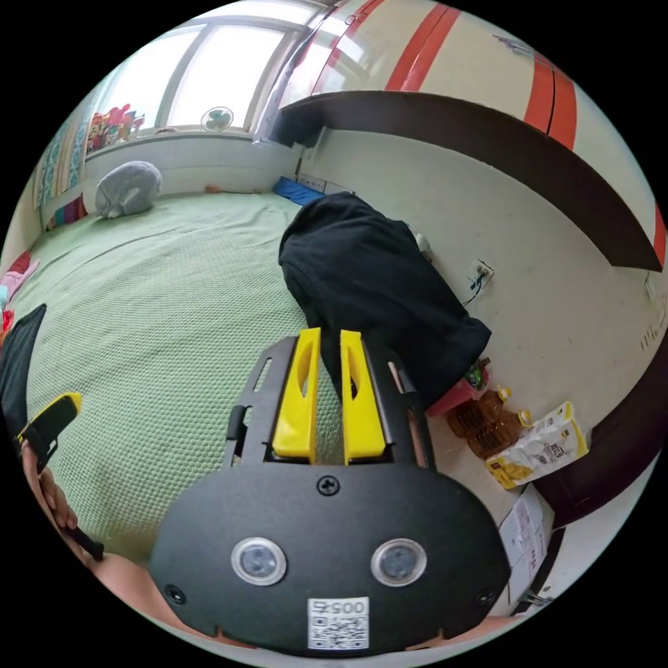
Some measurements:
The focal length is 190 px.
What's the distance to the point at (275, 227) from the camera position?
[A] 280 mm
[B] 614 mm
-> B
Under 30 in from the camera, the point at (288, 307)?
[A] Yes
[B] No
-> A
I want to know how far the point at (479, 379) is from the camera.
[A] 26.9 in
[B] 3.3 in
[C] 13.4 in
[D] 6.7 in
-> A
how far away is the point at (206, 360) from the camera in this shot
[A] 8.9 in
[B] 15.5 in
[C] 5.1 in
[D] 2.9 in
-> A
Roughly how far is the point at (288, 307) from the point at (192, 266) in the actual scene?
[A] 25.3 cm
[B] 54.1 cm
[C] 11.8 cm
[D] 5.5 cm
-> A
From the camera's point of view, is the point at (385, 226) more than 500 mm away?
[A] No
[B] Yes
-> A
